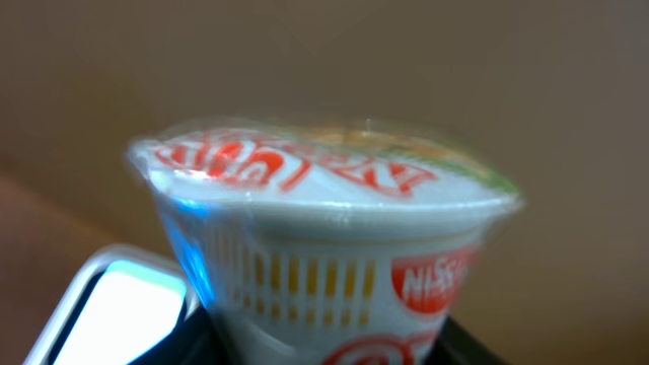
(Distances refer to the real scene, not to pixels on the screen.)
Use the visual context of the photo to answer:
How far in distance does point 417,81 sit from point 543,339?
39.3 centimetres

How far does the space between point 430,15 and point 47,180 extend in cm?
37.7

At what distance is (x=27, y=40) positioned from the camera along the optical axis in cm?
24.6

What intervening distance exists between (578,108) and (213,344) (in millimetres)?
307

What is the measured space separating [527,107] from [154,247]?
0.38 metres

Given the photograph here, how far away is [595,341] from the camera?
1.370ft

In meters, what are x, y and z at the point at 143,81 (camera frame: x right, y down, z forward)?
(-0.141, -0.079, 0.259)

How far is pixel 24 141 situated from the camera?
0.30 meters

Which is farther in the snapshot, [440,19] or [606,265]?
[606,265]

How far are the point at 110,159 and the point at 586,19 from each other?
39.6 cm

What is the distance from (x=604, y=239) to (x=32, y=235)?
1.762 feet

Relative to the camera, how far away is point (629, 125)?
0.26 meters

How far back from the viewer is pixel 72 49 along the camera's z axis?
0.813 ft

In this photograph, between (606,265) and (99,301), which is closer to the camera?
(99,301)

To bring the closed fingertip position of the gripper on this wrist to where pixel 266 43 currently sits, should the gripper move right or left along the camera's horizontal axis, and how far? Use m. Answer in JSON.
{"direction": "left", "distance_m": 0.040}

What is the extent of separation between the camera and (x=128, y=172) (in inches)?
12.23

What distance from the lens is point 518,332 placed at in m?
0.42

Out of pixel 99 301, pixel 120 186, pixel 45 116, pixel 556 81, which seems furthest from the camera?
pixel 120 186

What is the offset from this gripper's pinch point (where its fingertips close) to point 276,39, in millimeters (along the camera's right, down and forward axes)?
(-32, -137, 141)

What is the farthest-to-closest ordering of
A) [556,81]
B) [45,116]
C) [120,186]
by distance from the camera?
[120,186] → [45,116] → [556,81]

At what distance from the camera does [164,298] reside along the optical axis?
0.24m

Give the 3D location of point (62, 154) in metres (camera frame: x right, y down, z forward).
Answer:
(-0.241, -0.025, 0.303)

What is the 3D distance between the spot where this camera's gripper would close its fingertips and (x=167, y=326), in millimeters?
195

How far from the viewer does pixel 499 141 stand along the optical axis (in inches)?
10.88

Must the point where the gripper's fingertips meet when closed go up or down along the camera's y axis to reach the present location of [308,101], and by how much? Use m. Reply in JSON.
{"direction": "up", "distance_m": 0.098}

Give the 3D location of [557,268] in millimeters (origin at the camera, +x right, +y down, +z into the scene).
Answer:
(252, 93, 348)
